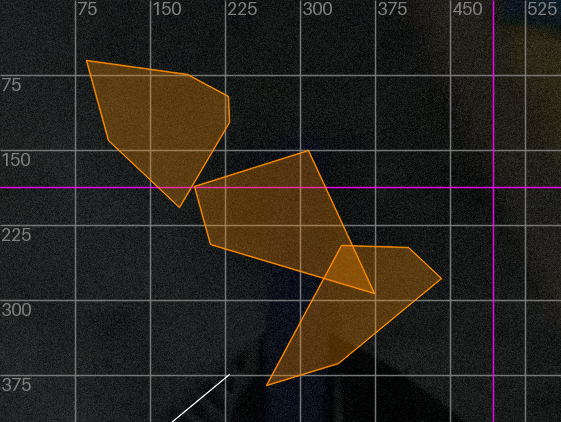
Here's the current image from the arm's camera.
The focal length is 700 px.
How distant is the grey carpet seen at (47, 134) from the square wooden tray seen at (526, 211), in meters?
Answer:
0.082
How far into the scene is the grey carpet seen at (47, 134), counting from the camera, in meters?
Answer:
0.124
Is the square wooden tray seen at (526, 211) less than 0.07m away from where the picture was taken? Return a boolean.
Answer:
False
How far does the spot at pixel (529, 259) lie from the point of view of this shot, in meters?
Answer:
0.128
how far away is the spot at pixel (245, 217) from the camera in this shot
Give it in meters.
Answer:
0.128
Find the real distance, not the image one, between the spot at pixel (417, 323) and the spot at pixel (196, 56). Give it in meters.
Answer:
0.064
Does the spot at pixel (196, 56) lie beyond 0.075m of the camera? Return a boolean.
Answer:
True
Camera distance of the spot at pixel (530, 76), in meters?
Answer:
0.107
